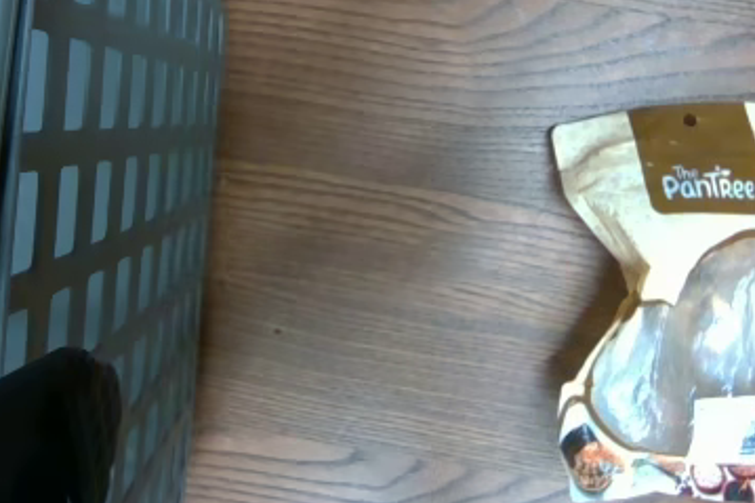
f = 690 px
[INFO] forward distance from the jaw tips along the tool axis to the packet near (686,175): 10 inches.
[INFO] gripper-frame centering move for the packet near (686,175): 5 inches to the right; 4 inches down.
